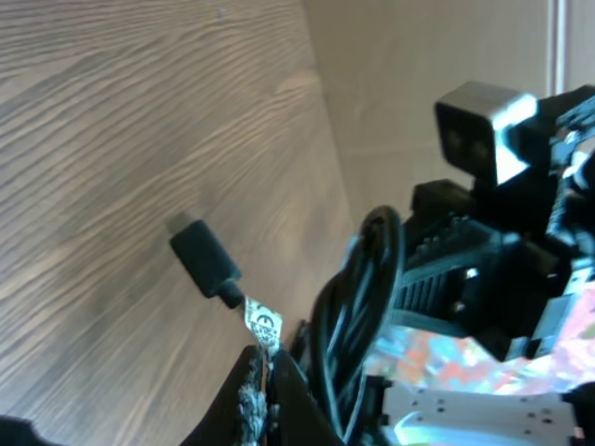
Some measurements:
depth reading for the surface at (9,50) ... 269mm.
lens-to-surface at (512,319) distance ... 217mm.
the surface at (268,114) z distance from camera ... 641mm.
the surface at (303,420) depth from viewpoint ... 61mm.
